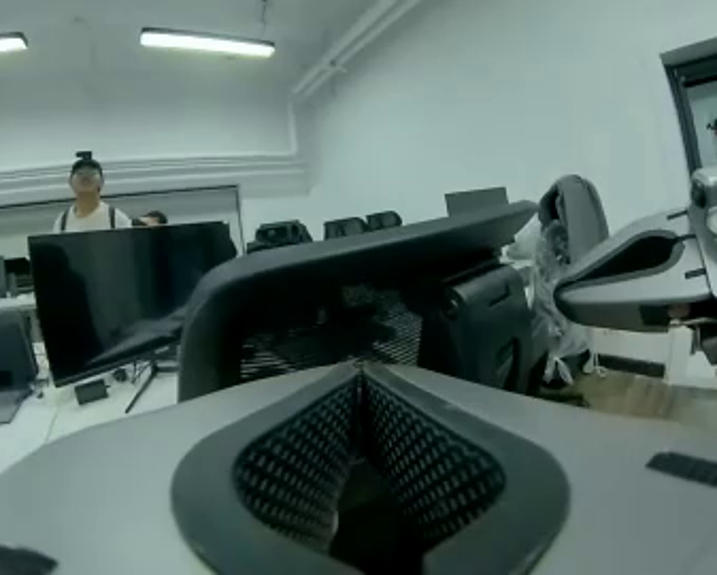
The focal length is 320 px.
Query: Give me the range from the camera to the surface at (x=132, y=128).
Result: 3.60m.
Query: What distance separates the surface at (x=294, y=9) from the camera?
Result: 3.02m.
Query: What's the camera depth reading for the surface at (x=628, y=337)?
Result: 1.81m.
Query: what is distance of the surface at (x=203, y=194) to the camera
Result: 4.67m.
